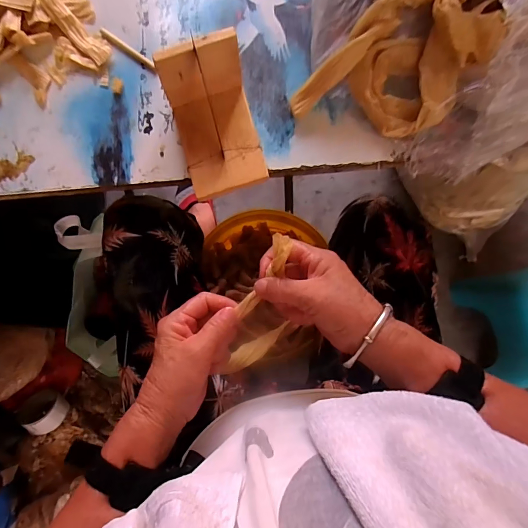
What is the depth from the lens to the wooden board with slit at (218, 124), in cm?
33.4
